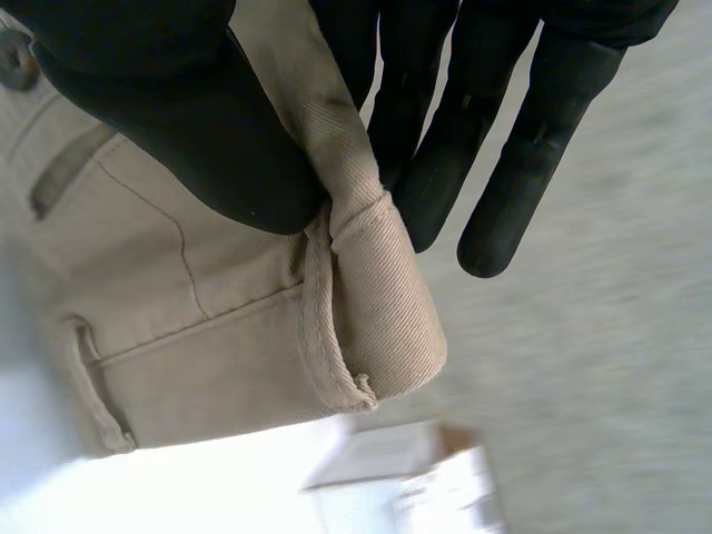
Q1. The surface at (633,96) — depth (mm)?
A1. 498

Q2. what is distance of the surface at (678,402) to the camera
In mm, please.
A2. 488

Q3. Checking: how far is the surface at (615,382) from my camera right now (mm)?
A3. 506

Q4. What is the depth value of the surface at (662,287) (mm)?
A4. 492

